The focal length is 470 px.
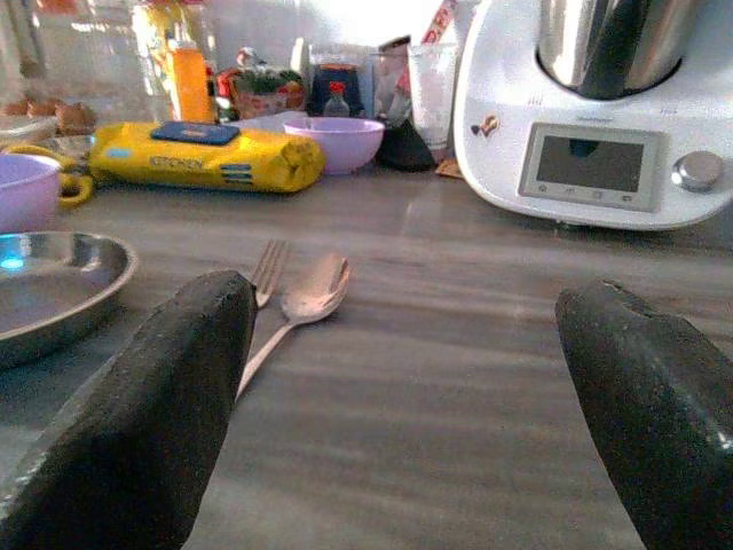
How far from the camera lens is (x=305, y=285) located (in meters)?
0.313

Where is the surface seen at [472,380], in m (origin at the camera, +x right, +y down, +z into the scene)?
(0.055, 0.057, 0.236)

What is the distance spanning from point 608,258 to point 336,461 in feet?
1.019

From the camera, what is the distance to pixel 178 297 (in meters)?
0.084

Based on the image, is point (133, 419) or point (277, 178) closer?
point (133, 419)

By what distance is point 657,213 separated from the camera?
1.301 feet

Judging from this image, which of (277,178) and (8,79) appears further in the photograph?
(8,79)

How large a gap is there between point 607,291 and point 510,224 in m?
0.392

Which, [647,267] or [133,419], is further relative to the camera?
[647,267]

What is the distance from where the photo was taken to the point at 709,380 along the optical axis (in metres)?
0.062

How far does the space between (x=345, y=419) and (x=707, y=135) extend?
0.411m

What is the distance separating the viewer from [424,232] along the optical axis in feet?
1.434

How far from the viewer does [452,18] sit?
2.063ft

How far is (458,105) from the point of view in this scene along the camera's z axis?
1.586ft

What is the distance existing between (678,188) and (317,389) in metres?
0.364

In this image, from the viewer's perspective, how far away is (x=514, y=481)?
179 millimetres

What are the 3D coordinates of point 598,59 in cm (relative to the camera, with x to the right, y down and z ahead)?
(21.3, -19.2, 41.8)

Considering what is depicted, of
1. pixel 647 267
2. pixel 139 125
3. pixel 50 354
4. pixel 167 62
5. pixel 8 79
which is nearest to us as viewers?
pixel 50 354

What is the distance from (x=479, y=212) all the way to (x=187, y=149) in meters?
0.318

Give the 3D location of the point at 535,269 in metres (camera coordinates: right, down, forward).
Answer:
(0.135, 0.000, 0.365)

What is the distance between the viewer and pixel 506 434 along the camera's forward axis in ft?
0.662

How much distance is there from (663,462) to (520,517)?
11.7 centimetres

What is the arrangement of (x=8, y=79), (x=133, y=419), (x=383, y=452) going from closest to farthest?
1. (x=133, y=419)
2. (x=383, y=452)
3. (x=8, y=79)
